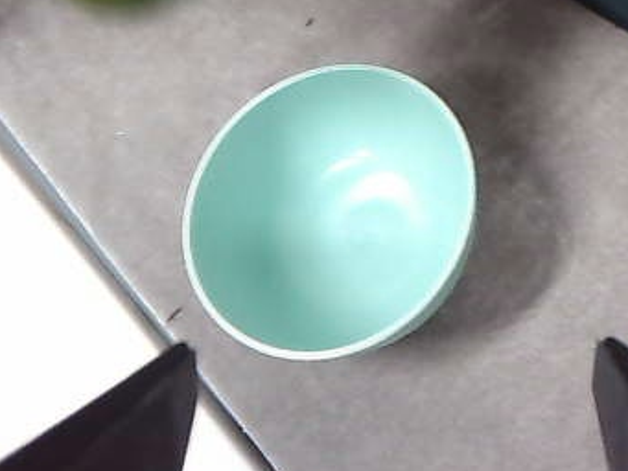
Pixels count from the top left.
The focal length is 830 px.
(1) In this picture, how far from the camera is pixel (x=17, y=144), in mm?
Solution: 473 millimetres.
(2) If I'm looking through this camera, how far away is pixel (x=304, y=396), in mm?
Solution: 357 millimetres.
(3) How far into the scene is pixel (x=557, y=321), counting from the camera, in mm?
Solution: 323 millimetres.
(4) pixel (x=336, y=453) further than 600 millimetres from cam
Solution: No.
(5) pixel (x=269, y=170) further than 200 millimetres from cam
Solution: Yes.
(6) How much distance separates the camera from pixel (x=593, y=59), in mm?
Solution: 349 millimetres.
